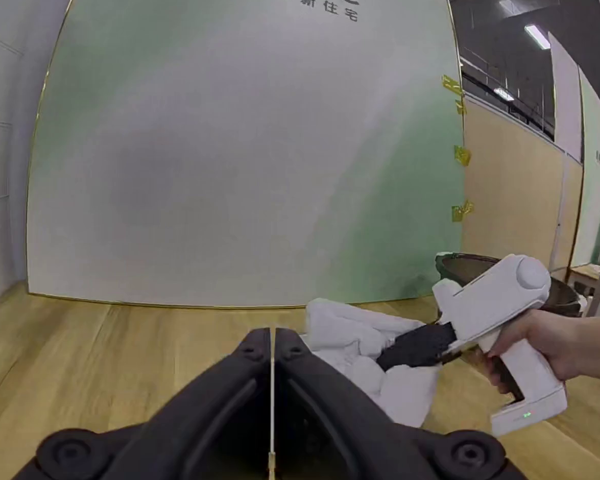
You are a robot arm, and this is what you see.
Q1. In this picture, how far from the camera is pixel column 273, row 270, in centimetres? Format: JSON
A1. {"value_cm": 60.1}

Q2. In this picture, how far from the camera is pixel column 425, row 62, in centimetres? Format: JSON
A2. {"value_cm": 64.7}

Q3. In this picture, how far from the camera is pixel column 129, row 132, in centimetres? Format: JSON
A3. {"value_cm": 45.1}

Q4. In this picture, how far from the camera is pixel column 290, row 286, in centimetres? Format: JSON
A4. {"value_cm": 62.4}

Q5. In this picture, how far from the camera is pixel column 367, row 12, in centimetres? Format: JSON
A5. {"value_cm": 56.7}

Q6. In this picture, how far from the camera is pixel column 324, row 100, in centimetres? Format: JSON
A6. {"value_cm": 57.0}

